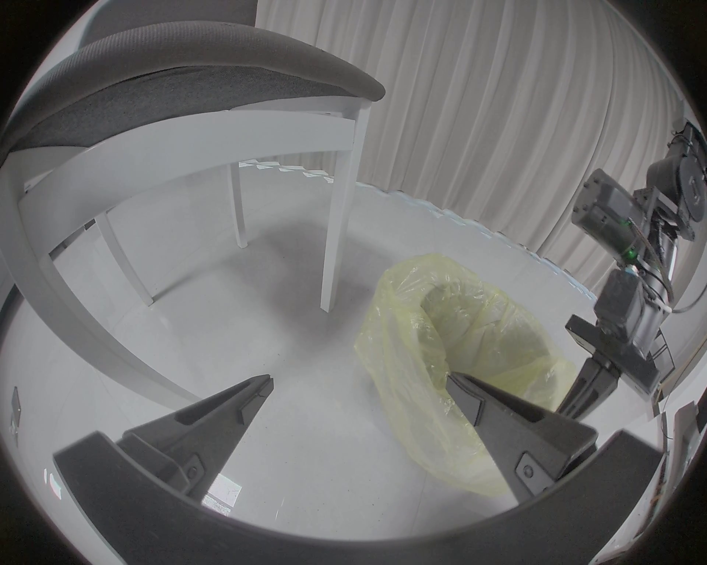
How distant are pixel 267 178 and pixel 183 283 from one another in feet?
3.10

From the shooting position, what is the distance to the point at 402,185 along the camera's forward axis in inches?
46.18

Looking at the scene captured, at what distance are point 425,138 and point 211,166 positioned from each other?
4.053 feet

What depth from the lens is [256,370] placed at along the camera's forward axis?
1.092 feet

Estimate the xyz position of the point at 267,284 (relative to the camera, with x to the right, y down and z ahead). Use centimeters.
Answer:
(-23.3, 0.4, 48.5)

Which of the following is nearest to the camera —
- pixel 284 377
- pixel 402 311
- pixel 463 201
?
pixel 402 311

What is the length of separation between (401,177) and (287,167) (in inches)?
34.09

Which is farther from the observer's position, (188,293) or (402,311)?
(188,293)

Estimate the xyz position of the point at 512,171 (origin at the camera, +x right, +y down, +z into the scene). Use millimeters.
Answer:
(959, -678, 841)

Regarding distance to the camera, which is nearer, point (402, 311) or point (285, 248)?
point (402, 311)

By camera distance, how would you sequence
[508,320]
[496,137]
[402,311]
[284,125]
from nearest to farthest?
[284,125]
[402,311]
[508,320]
[496,137]

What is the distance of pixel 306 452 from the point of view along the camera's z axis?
0.25 meters

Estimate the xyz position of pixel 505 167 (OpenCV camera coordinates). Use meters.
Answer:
(0.907, -0.701, 0.845)

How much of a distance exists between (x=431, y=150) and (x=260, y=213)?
39.13 inches

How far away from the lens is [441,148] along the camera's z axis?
0.91 m

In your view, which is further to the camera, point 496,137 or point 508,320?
point 496,137

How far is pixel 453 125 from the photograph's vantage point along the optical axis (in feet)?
2.67

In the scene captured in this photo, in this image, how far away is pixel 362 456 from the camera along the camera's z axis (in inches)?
10.22

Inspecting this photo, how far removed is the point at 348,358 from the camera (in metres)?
0.39

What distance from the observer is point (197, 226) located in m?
0.61

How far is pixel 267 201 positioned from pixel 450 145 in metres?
1.06

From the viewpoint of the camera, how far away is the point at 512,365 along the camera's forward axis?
223 millimetres

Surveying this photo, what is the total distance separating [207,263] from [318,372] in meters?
0.47
